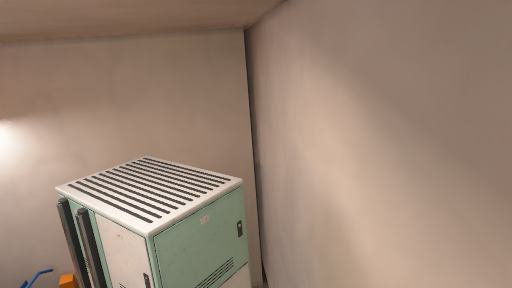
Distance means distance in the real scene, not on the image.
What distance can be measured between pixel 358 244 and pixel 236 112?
6.023ft

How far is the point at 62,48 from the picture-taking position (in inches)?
85.78

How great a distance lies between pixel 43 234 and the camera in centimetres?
253.4

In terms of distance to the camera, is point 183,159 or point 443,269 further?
point 183,159

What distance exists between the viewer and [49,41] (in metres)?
2.16

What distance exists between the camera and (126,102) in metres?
2.34

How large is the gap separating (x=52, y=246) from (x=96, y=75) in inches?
57.92

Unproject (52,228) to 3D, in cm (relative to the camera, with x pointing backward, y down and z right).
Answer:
(-253.0, 68.4, -164.7)

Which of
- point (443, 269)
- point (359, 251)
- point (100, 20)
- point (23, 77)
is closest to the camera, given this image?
point (443, 269)

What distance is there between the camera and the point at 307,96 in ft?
3.39

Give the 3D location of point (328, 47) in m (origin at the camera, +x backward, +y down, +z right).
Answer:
(-0.802, -0.248, 0.186)

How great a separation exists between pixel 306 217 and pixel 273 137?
0.66 meters

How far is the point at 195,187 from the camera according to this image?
3.330 ft

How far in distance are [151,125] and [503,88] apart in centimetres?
233.9

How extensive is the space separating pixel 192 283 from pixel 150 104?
1.72 metres

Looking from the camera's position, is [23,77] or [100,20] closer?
[100,20]

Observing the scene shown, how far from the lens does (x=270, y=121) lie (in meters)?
1.83

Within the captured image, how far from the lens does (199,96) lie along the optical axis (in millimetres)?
2396

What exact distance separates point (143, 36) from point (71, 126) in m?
0.86

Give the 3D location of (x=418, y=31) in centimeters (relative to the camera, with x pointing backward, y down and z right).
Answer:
(-45.0, -16.2, 23.4)

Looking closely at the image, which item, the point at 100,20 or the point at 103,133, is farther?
the point at 103,133

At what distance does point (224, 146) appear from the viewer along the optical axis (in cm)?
253.3

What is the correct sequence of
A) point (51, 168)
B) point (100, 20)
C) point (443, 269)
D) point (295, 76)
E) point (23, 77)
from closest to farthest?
point (443, 269), point (295, 76), point (100, 20), point (23, 77), point (51, 168)
